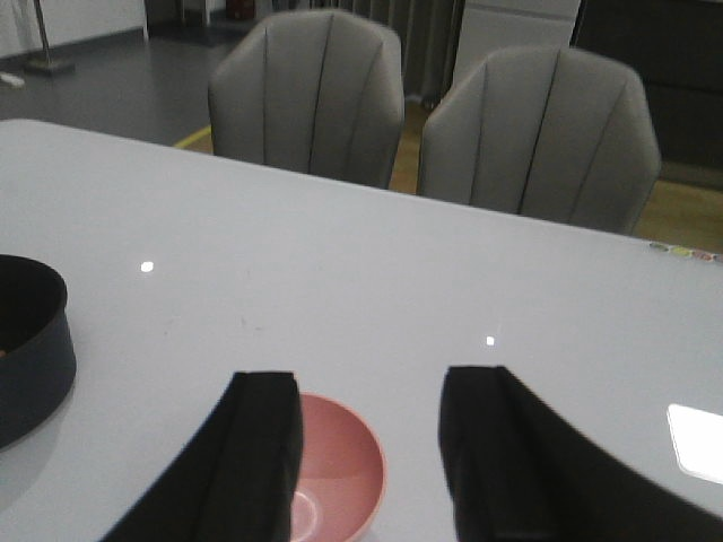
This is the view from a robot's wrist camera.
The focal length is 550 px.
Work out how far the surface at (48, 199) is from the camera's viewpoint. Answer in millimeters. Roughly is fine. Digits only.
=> 782
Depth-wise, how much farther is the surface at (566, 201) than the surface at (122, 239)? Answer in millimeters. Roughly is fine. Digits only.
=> 518
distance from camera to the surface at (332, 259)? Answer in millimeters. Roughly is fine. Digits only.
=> 704
